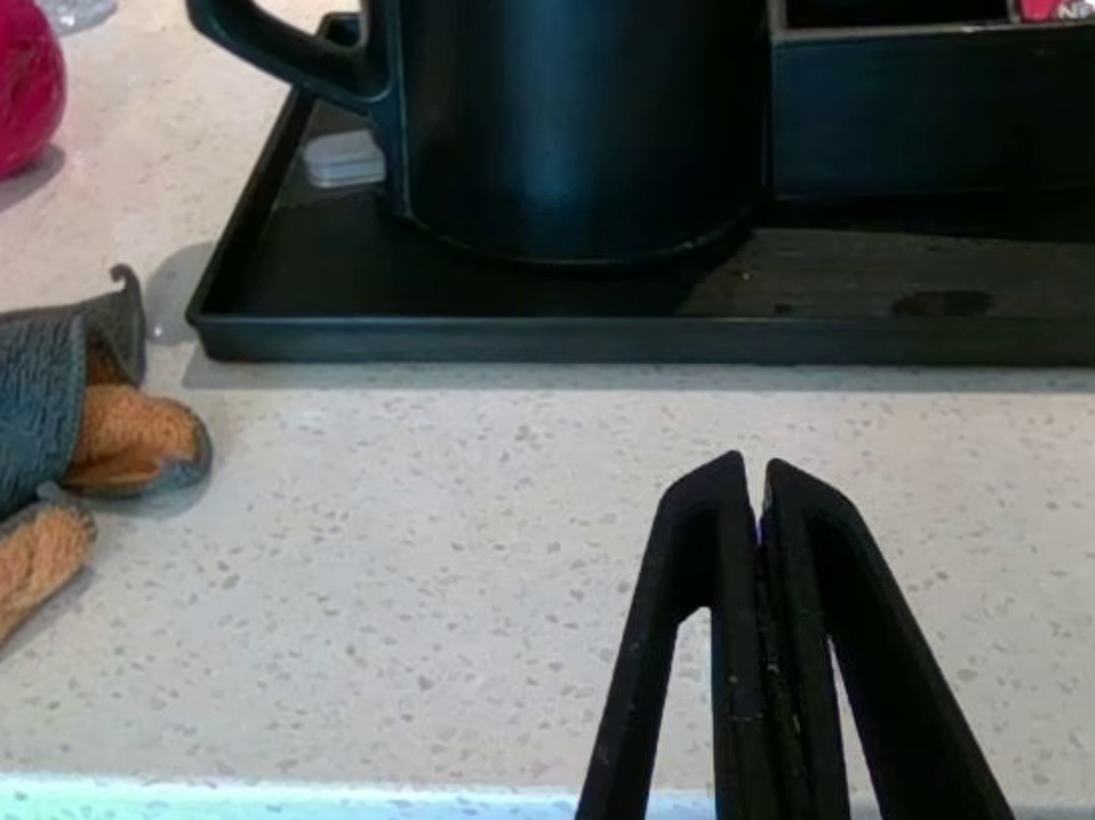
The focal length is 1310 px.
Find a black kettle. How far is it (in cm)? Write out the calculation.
Position in the image: (555, 67)
Edge pixels: (226, 48), (764, 48)
Apparent size = 764 - 226 = 538 px
Real size ≈ 17.3 cm
Depth = focal length * real size / apparent size = 1310 * 17.3 / 538 = 42.1 cm
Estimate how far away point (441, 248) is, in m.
0.45
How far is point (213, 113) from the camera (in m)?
0.54
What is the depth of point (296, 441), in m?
0.38
